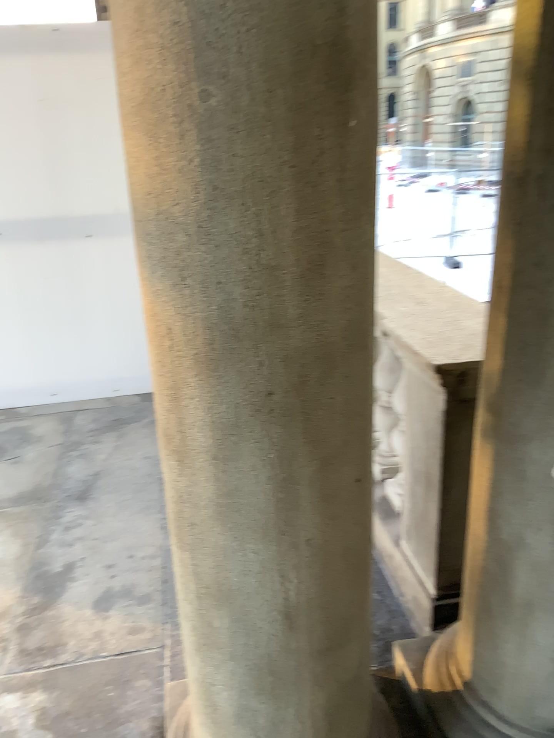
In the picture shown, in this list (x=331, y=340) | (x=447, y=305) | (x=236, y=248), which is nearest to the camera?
(x=236, y=248)

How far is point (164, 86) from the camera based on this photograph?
823mm

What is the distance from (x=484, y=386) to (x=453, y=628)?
734mm

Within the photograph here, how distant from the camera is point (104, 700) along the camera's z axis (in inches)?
70.3

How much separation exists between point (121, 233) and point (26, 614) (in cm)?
220

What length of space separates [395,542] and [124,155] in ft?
5.43

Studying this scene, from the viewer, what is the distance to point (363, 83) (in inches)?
34.2

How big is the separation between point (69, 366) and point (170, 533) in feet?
9.46

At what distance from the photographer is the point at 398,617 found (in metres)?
1.93

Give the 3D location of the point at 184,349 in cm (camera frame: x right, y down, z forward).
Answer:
(-14, -2, 95)

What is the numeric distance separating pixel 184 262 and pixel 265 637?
2.30ft

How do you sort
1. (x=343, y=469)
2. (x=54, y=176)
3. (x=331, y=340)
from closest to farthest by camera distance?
(x=331, y=340), (x=343, y=469), (x=54, y=176)

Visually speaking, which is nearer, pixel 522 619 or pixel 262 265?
pixel 262 265

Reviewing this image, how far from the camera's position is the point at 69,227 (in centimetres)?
353

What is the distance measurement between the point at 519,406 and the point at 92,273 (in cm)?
297

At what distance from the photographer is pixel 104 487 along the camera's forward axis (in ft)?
9.45

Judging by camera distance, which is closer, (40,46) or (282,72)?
(282,72)

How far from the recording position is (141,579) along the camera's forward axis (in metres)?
2.26

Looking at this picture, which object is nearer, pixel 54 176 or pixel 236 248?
pixel 236 248

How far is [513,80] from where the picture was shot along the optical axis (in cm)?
105

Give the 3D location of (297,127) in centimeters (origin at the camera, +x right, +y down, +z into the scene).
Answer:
(3, -32, 82)

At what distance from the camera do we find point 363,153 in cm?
91

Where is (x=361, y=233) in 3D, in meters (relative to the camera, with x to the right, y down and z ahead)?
(0.13, -0.20, 0.96)
